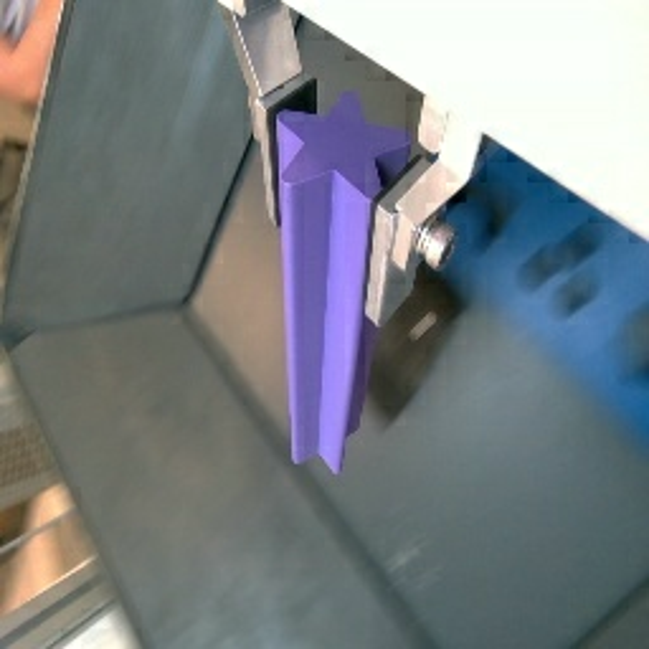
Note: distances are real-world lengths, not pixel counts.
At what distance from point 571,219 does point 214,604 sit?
41.4cm

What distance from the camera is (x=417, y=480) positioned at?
0.396m

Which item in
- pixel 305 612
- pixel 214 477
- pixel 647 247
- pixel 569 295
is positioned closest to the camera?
pixel 647 247

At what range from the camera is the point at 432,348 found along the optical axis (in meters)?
0.375

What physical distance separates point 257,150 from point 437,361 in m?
0.277

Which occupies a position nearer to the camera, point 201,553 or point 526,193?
point 526,193

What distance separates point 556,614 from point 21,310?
65.3cm

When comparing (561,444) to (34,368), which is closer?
(561,444)

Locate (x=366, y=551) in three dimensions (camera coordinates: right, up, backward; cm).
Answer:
(5.3, -18.5, -42.8)

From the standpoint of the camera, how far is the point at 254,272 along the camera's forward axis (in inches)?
19.01

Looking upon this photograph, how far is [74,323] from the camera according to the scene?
530 mm

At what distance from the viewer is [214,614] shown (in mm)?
400

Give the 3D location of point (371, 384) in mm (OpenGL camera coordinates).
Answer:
(53, -44, -385)

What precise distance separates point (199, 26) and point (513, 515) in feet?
1.576

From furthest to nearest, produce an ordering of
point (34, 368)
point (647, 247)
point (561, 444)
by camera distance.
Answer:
1. point (34, 368)
2. point (561, 444)
3. point (647, 247)

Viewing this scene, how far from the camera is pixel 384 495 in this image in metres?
0.414

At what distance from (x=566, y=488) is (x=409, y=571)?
163mm

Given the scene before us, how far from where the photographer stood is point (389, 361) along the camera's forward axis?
1.300 ft

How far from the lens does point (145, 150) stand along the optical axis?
0.458 meters

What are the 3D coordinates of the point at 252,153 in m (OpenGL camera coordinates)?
(-0.078, 0.154, -0.475)

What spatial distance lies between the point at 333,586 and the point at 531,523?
0.197m

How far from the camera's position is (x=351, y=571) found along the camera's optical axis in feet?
1.363
